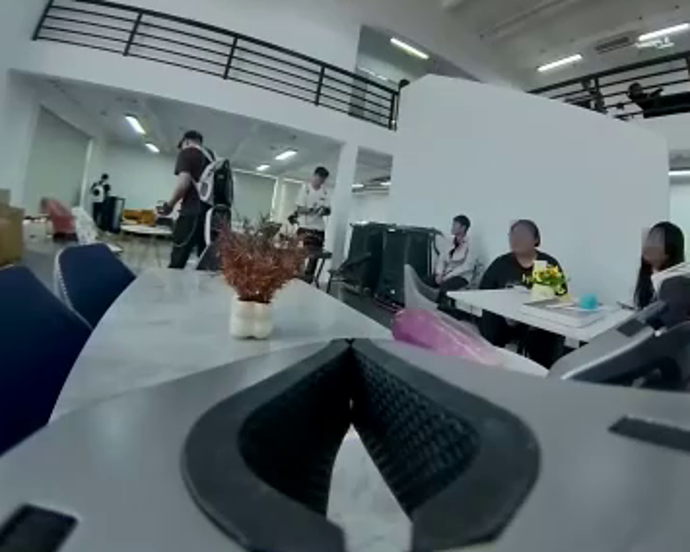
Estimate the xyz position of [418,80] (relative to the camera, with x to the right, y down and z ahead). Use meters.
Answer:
(1.216, -3.067, 3.929)

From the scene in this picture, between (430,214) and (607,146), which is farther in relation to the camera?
(430,214)

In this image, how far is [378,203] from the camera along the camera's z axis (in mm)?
6559

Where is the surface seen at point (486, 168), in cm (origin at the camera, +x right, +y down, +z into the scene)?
(167.6, -119.6, 307.3)

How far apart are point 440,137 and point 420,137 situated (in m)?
0.397

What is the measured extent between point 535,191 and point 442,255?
4.076 ft

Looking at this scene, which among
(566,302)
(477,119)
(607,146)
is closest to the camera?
(566,302)

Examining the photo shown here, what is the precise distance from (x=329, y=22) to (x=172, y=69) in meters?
2.769

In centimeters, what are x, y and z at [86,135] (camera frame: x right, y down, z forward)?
(-550.1, -260.9, 450.4)

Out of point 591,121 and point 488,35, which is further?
point 488,35

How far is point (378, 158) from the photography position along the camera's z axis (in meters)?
4.977

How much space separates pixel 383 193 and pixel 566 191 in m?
4.401

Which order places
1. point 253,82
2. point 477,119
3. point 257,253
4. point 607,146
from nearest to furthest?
point 257,253 < point 607,146 < point 477,119 < point 253,82

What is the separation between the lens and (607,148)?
1.964 meters

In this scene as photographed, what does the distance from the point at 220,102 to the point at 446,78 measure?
10.793 ft

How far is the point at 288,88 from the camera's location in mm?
3872

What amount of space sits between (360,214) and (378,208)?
623 mm

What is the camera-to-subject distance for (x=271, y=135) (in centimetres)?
431.5

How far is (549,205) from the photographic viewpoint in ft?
8.215

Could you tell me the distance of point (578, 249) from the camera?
7.542 feet

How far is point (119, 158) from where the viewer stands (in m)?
5.061

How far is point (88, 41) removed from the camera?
2.440 metres

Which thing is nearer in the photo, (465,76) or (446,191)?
(446,191)
